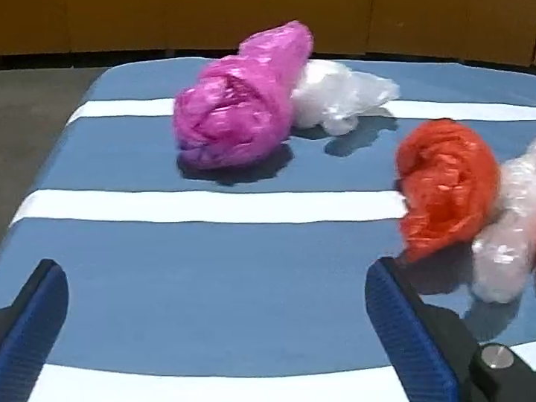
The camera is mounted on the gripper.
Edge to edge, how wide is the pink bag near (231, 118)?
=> That'd be about 7.1 cm.
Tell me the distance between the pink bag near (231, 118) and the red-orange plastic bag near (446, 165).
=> 13.6 cm or so.
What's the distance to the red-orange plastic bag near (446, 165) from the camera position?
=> Approximately 22.9 cm.
